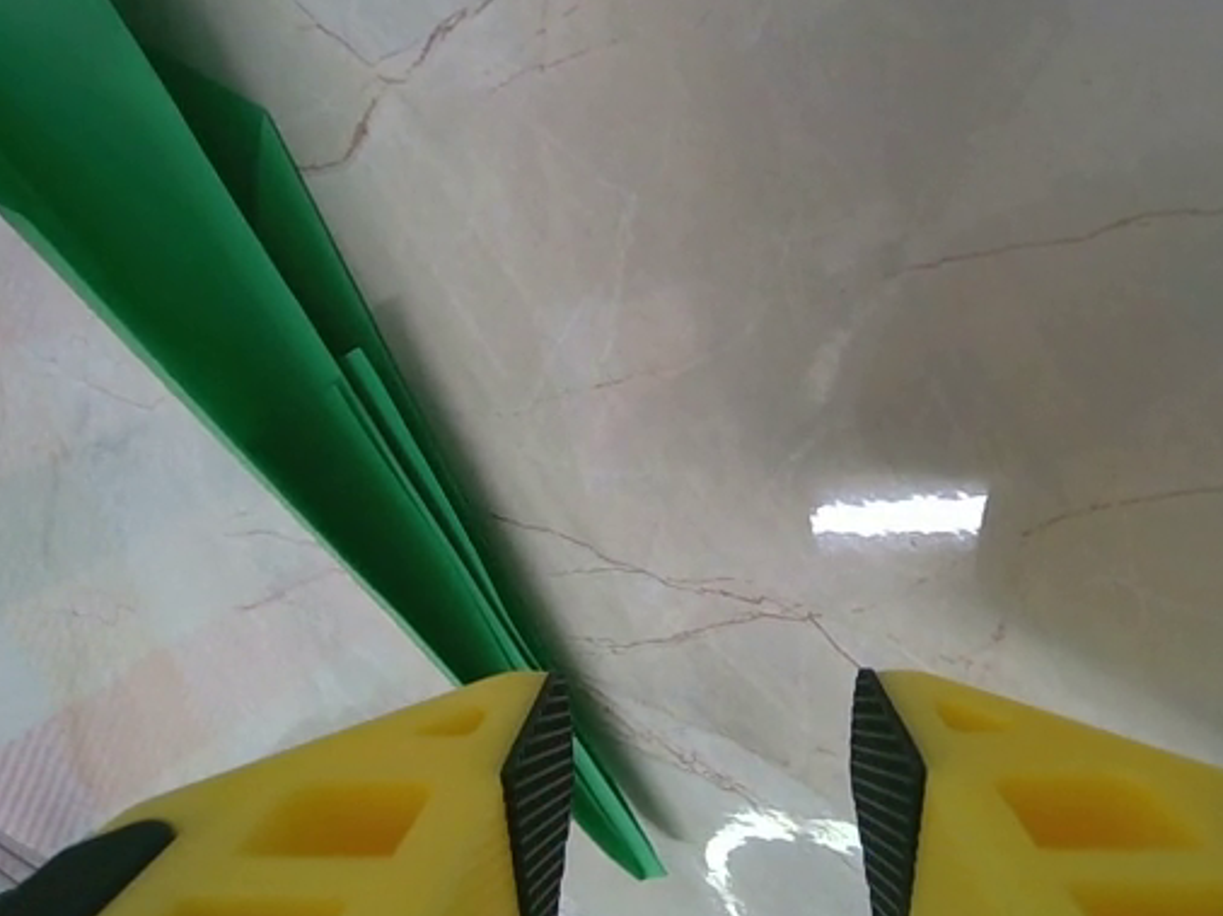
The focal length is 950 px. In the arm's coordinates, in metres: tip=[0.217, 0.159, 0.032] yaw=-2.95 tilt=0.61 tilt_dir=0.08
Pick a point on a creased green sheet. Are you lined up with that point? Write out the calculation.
Creased green sheet: at (160, 194)
Where the gripper would land if lowered vertically: (831, 588)
Gap right in the picture ~ -0.096 m
Gap up in the picture ~ 0.040 m
Picture right, in the arm's axes = (cos(yaw), sin(yaw)) = (cos(-2.95), sin(-2.95)) = (-0.982, -0.190)
Picture up, in the arm's axes = (-sin(yaw), cos(yaw)) = (0.190, -0.982)
Move = gap right * picture right + gap up * picture up = -0.096 * (-0.982, -0.190) + 0.040 * (0.190, -0.982) = (0.102, -0.021) m
New position = tip + move = (0.217, 0.159) + (0.102, -0.021) = (0.319, 0.138) m
Distance to move = sqrt(0.102**2 + (-0.021)**2) = 0.104 m
Lined up (within 0.02 m)? 0.104 >= 0.02, so no
